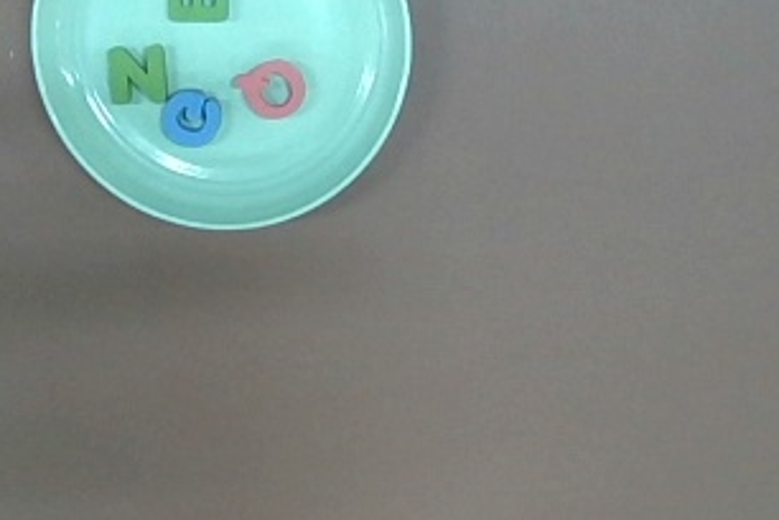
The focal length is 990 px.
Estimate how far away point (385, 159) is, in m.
0.556
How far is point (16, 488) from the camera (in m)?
0.596
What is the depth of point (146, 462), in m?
0.595
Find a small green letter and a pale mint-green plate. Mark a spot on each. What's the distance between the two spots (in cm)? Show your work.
Small green letter: pixel (133, 75), depth ≈ 53.3 cm
Pale mint-green plate: pixel (222, 29), depth ≈ 53.2 cm
Difference across the image ≈ 5.4 cm
Depth difference = 53.3 − 53.2 = 0.1 cm
Straight-line distance = √(difference across the image² + depth difference²) = √(5.4² + 0.1²) = 5.4 cm
